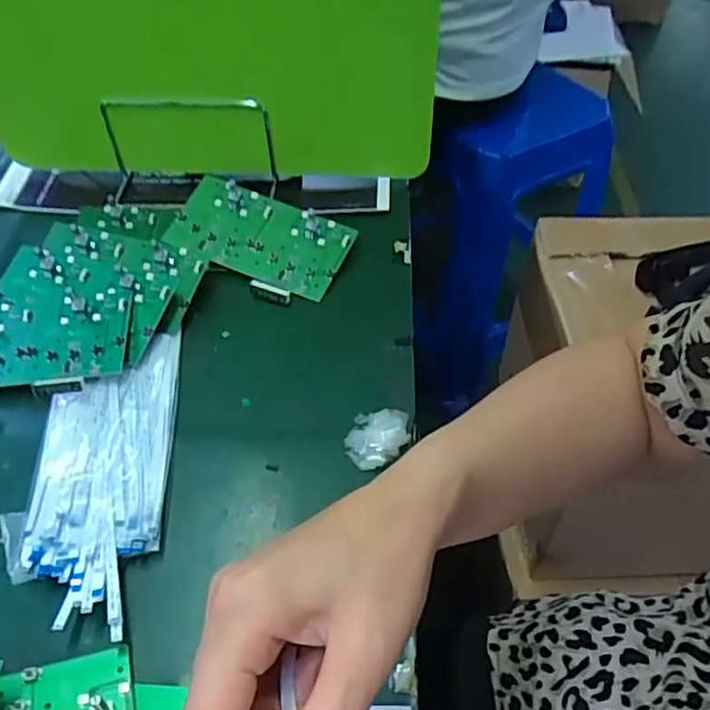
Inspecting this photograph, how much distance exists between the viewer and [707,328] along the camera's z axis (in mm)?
297

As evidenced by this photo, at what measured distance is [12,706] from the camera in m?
0.337

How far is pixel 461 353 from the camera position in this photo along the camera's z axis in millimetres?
1386

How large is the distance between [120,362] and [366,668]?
0.370 meters

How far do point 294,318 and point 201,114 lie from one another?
0.787 feet

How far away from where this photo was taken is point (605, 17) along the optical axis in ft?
5.981

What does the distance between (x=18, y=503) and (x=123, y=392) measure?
0.106m

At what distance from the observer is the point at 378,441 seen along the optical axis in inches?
17.03

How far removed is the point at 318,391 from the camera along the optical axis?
0.502 metres

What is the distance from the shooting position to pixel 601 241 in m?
0.755

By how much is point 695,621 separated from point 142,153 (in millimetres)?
666

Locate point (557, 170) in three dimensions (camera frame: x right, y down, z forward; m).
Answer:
(0.341, -0.304, 1.153)

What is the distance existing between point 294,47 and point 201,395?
0.236 m

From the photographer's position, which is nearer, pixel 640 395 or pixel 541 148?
pixel 640 395

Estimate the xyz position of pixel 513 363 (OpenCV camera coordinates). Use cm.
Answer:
(21.9, 1.4, 91.8)

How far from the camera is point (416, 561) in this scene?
0.212 m

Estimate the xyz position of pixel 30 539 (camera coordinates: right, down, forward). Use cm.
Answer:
(-19.9, 11.4, 40.3)

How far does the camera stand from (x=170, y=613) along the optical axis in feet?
1.267

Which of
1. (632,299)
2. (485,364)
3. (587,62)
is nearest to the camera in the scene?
(632,299)

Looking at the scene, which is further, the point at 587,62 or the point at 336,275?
the point at 587,62

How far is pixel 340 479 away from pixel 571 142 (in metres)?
0.902

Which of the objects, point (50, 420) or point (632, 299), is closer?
point (50, 420)

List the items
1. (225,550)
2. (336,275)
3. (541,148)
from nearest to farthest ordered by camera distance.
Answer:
1. (225,550)
2. (336,275)
3. (541,148)
